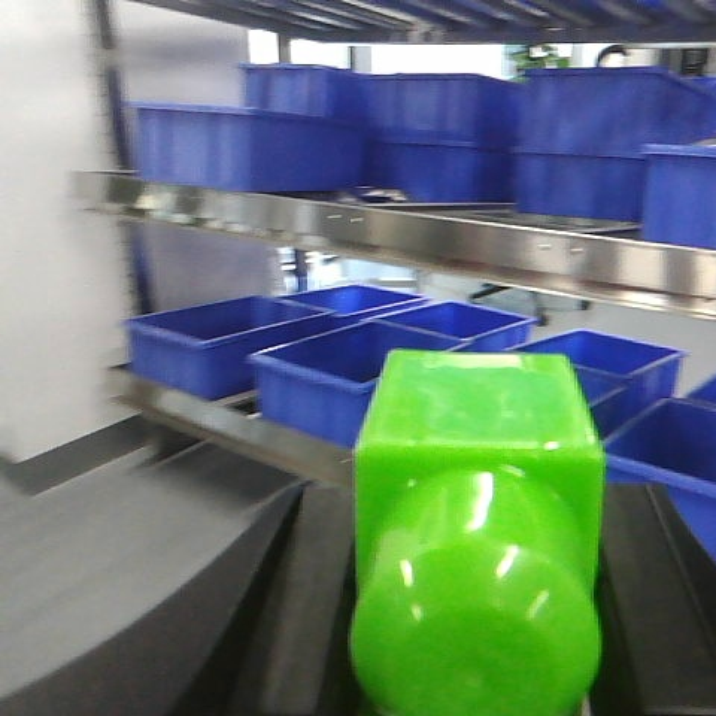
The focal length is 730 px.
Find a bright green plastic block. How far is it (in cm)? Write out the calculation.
Location: (478, 433)
Opposite edges: (356, 532), (600, 536)
Apparent size = sqrt((600 - 356)**2 + (536 - 532)**2) = 244 px
True size ~ 3.0 cm
Distance = focal length * true size / apparent size = 730 * 3.0 / 244 = 9.0 cm
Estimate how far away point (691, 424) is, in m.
1.609
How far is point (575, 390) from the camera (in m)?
0.107
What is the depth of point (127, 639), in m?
0.075
